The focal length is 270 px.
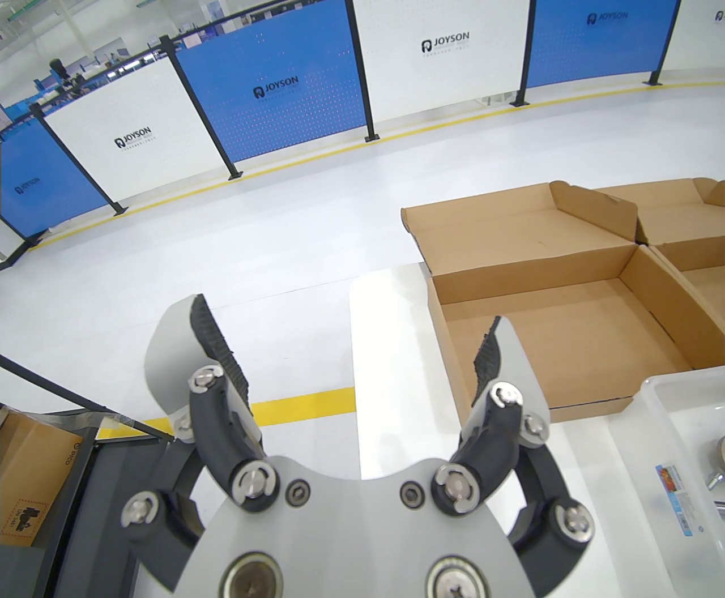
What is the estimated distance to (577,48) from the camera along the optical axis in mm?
2021

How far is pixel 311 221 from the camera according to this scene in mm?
1851

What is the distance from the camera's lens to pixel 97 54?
335.6 cm

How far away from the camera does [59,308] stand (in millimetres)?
1874

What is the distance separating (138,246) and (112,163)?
1.041 meters

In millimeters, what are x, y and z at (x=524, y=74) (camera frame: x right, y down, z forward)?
(1491, -1977, 2166)

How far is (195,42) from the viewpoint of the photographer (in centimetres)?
190.8

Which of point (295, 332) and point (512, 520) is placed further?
point (295, 332)

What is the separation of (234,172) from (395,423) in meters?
2.918

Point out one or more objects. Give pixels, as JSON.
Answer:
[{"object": "small printed sticker", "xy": [678, 500]}]

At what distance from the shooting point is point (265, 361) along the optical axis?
1238 millimetres

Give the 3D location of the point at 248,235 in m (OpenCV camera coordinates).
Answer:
(-0.723, -0.494, 1.914)

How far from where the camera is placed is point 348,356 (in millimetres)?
1181

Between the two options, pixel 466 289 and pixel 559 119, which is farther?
pixel 559 119

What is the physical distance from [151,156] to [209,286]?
1823 millimetres

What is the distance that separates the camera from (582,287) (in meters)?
0.424

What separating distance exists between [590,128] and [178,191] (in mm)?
3701
